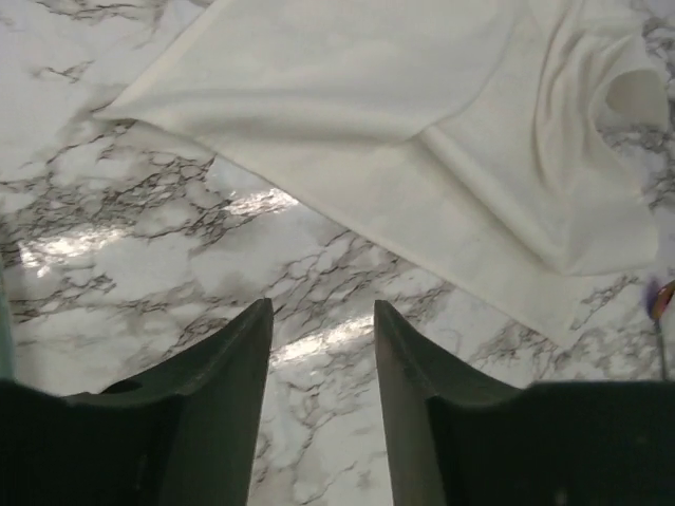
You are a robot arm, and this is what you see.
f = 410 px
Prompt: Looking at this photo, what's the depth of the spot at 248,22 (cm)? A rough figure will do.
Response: ~29cm

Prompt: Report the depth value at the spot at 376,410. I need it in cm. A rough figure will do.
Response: ~34cm

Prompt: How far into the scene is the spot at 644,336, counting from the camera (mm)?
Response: ~487mm

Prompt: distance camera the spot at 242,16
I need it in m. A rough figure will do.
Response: ~0.29m

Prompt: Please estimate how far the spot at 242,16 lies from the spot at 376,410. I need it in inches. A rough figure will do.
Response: ~13in

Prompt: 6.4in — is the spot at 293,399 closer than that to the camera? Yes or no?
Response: no

